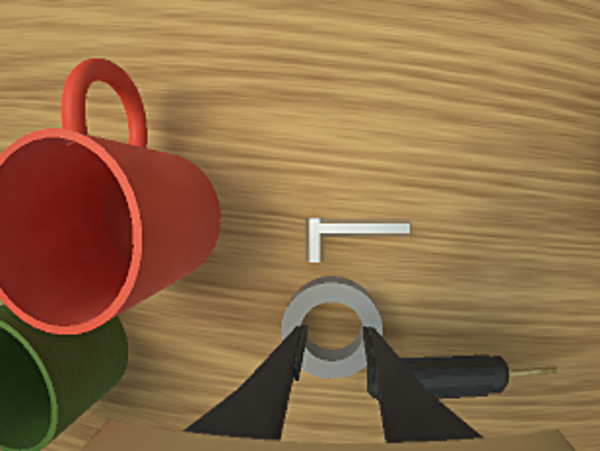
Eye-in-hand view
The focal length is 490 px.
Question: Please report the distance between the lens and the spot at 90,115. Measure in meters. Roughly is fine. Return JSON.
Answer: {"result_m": 0.27}

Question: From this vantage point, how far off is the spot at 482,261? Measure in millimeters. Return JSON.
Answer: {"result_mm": 255}

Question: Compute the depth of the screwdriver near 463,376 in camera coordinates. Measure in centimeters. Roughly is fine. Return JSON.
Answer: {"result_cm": 24}

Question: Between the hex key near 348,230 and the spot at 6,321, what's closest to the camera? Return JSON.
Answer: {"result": "spot at 6,321"}

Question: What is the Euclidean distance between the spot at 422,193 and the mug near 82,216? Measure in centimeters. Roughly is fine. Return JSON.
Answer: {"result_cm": 18}

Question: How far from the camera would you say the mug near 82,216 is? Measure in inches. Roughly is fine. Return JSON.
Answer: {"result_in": 9}

